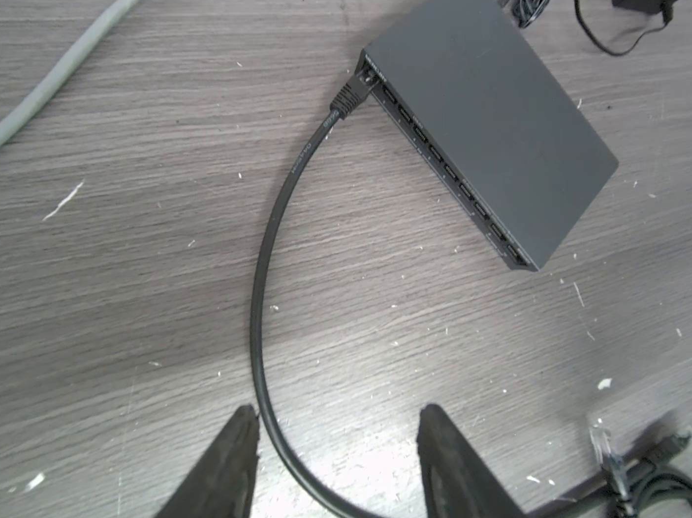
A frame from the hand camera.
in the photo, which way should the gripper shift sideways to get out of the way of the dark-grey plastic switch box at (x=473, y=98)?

left

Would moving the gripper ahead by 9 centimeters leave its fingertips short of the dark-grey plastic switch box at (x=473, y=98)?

yes

